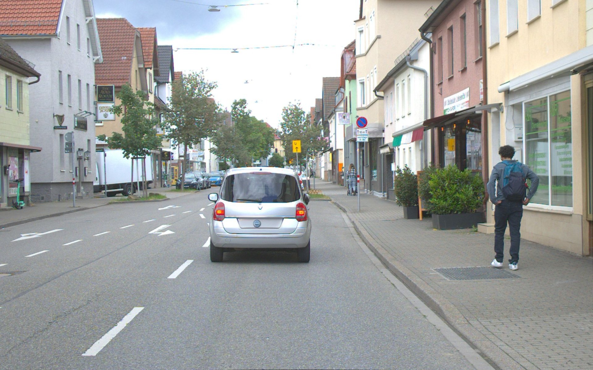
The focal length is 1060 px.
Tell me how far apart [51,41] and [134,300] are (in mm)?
40240

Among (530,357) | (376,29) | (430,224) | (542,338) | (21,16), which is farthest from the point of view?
(376,29)

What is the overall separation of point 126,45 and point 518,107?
5809cm

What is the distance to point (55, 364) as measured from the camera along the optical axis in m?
8.24

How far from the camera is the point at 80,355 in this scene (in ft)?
28.4

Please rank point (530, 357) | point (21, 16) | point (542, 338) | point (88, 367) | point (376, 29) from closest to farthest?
point (88, 367), point (530, 357), point (542, 338), point (21, 16), point (376, 29)

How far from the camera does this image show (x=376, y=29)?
5914cm

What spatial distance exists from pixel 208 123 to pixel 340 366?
71366 millimetres

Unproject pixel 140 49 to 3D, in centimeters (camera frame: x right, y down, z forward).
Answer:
(-1101, -941, 7573)

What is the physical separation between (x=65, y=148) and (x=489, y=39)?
3053 cm

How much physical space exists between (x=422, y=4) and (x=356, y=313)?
1673 inches

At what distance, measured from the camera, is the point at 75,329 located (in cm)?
1018

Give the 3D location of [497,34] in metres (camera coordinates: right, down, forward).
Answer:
(4.37, -3.14, 22.81)

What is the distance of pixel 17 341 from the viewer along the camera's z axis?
9.26 m

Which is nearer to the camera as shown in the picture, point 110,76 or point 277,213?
point 277,213

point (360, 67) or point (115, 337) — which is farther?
point (360, 67)

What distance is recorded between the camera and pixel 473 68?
87.7 ft

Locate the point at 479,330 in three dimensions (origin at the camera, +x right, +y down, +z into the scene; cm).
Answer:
(177, 141, 1011)

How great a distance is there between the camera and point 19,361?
8420 millimetres

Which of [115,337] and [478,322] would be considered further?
[478,322]

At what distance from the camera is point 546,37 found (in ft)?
60.5

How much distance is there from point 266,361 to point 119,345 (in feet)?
4.63

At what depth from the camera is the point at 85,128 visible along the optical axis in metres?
56.0
